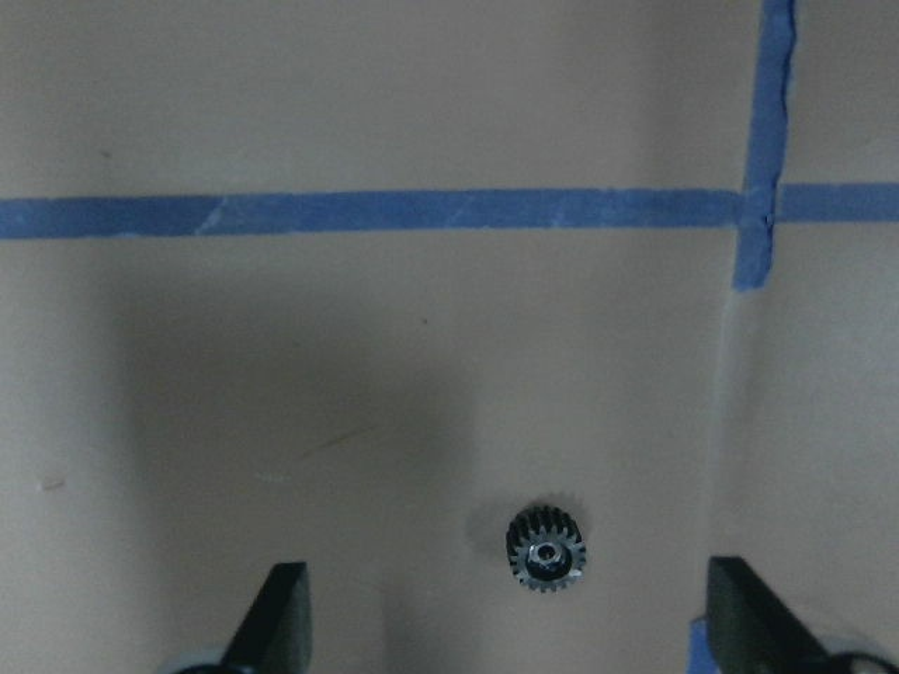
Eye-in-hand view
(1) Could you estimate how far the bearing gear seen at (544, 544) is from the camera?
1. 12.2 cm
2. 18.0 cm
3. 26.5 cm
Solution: 2
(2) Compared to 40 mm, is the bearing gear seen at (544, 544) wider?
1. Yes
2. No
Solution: 2
